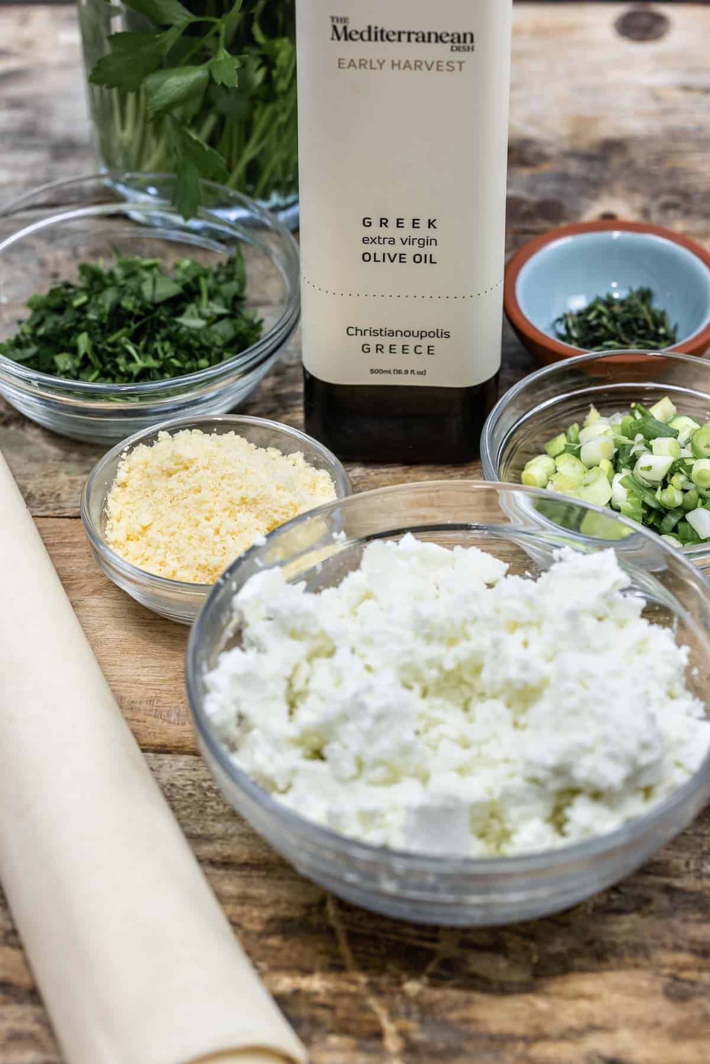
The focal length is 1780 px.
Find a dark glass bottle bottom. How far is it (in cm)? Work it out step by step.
Pixel: (397, 420)
Endpoints: (306, 416), (482, 425)
Apparent span = √((482 - 306)² + (425 - 416)²) = 176 px
Real span ≈ 6.7 cm
Depth = focal length · real span / apparent span = 1780 · 6.7 / 176 = 67.8 cm
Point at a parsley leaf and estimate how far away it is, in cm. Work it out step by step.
Pixel: (133, 58)
Endpoints: (92, 83), (185, 25)
Apparent span = √((185 - 92)² + (83 - 25)²) = 110 px
Real span ≈ 4.2 cm
Depth = focal length · real span / apparent span = 1780 · 4.2 / 110 = 68.0 cm
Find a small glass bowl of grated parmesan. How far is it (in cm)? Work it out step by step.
Pixel: (198, 502)
Endpoints: (94, 551), (323, 447)
Apparent span = √((323 - 94)² + (551 - 447)²) = 252 px
Real span ≈ 8.8 cm
Depth = focal length · real span / apparent span = 1780 · 8.8 / 252 = 62.2 cm
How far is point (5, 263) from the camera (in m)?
0.763
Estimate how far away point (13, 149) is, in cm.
85.6
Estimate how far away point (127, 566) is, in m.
0.600
